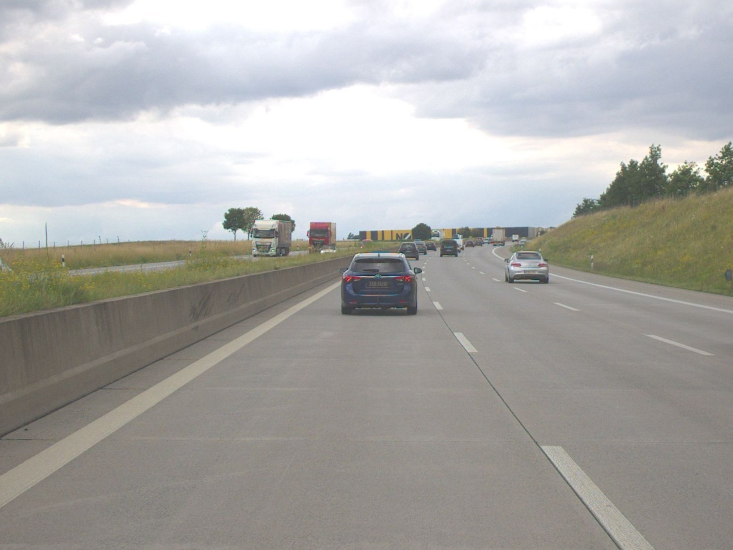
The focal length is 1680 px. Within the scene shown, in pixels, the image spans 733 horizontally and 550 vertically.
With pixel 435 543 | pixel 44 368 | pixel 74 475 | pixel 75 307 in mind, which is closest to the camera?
pixel 435 543

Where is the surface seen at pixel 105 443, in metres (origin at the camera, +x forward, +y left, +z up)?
(13.32, 2.06, -1.32)

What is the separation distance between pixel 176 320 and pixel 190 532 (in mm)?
15136

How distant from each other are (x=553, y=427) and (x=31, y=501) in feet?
18.6

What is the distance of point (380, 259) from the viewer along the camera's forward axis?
36.9 m

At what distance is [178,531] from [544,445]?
15.9 ft

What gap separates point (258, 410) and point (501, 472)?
479 cm

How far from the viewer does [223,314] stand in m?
30.1

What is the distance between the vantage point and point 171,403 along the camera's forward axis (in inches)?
653

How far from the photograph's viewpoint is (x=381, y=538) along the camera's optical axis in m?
9.07

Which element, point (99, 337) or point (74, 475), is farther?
point (99, 337)

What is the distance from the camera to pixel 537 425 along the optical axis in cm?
1476

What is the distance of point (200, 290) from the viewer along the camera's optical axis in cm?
2727

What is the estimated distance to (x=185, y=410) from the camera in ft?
52.5

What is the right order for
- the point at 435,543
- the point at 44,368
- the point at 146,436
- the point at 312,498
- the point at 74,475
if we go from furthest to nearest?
1. the point at 44,368
2. the point at 146,436
3. the point at 74,475
4. the point at 312,498
5. the point at 435,543

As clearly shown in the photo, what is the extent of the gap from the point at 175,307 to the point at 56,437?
10548 millimetres

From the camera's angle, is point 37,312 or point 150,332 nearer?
point 37,312

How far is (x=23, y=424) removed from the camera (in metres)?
14.0

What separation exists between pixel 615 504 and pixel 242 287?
79.2ft

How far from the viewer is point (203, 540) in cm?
881

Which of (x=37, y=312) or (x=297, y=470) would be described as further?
(x=37, y=312)

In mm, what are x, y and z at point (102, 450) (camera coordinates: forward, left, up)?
(12853, 2014, -1330)

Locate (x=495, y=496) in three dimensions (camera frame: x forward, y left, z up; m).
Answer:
(10.42, -0.80, -1.37)
